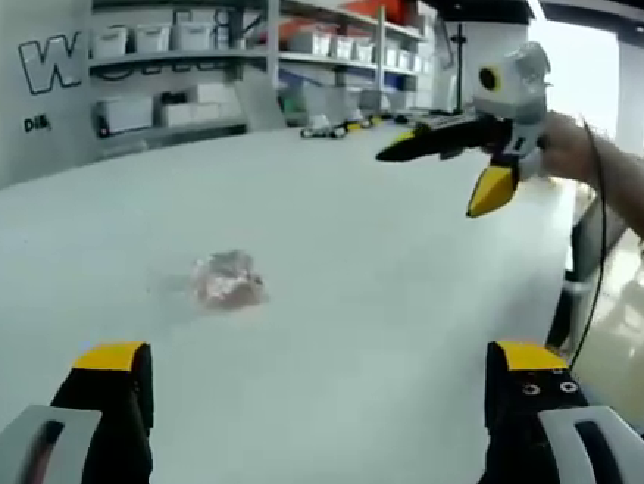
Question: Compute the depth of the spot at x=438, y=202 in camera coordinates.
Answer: 542mm

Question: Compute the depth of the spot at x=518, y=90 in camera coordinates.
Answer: 218mm

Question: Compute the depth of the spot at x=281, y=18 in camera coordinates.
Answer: 2502mm

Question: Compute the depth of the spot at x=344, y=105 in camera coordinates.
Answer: 2928mm

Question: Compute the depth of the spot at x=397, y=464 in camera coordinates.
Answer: 148mm

